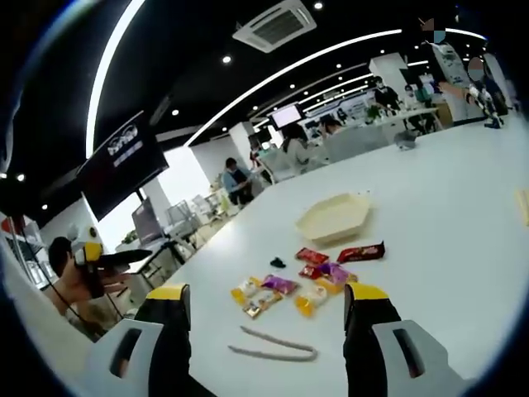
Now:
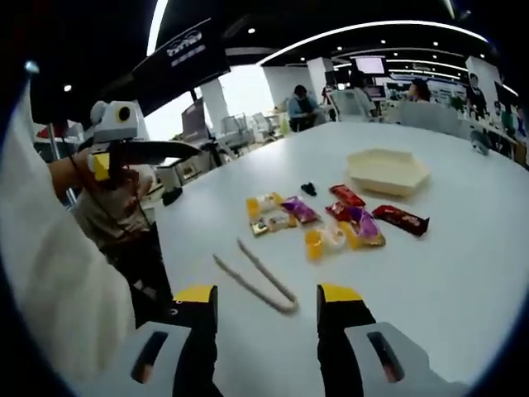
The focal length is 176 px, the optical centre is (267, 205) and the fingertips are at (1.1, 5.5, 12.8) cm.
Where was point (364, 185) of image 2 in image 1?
[322, 241]
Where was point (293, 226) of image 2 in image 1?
[279, 299]
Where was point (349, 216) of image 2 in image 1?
[320, 272]
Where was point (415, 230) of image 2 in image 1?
[376, 256]
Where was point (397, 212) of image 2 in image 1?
[356, 250]
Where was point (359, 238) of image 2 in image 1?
[336, 285]
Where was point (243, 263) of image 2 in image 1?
[256, 342]
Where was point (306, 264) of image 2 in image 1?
[304, 322]
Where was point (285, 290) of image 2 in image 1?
[300, 346]
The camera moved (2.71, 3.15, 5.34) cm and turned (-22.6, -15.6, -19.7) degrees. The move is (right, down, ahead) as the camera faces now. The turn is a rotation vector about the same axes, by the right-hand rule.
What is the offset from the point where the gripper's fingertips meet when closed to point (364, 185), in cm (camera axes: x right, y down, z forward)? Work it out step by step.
In image 1: (322, 241)
Lens distortion: too large to triangulate
Estimated depth ≈ 29.0 cm
Right of the camera ≈ 18.1 cm
Down from the camera ≈ -3.6 cm
From the fingertips = (right, down, depth) − fingertips = (18.1, -3.6, 29.0) − (1.1, 5.5, 12.8) = (17.0, -9.1, 16.2) cm
Between the fingers? no
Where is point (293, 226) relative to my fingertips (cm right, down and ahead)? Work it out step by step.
In image 1: (279, 299)
Lens distortion: too large to triangulate
Estimated depth ≈ 27.6 cm
Right of the camera = (x − centre x) × depth ÷ focal length = (293 − 267) × 27.6 ÷ 176 = 4.1 cm
Down from the camera = (y − centre y) × depth ÷ focal length = (226 − 205) × 27.6 ÷ 176 = 3.3 cm
From the fingertips = (right, down, depth) − fingertips = (4.1, 3.3, 27.6) − (1.1, 5.5, 12.8) = (3.0, -2.2, 14.8) cm
Between the fingers? no
